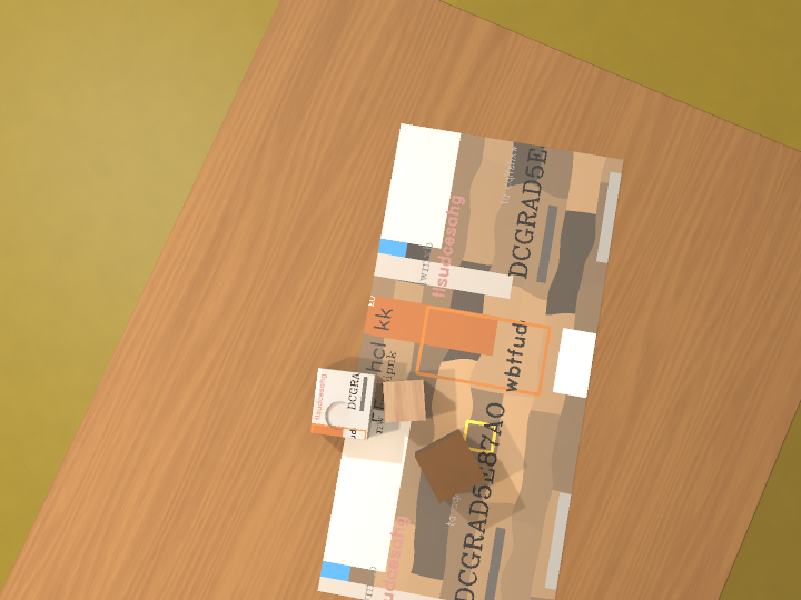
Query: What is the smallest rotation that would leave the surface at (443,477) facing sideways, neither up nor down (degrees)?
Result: 90 degrees
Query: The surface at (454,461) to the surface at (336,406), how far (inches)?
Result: 6 inches
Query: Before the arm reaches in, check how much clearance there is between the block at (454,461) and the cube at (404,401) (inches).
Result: 1 inch
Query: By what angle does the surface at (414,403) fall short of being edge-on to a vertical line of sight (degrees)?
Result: 90 degrees
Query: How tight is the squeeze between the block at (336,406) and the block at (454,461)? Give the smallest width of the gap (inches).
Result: 2 inches
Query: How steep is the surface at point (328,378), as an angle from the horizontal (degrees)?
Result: 0 degrees
